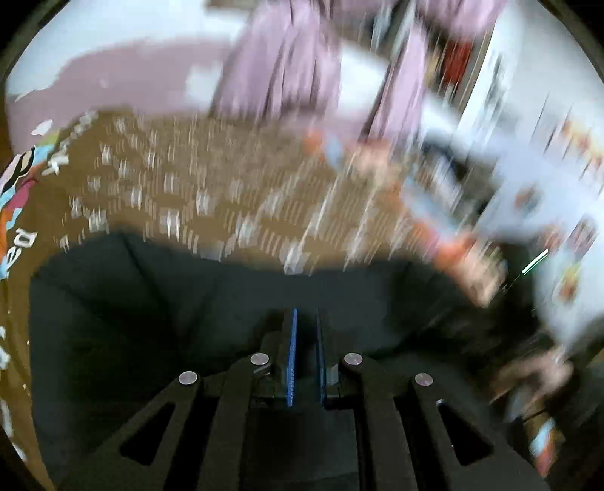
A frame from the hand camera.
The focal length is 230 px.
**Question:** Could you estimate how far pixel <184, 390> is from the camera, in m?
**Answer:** around 0.059 meters

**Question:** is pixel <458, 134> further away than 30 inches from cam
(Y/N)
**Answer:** Y

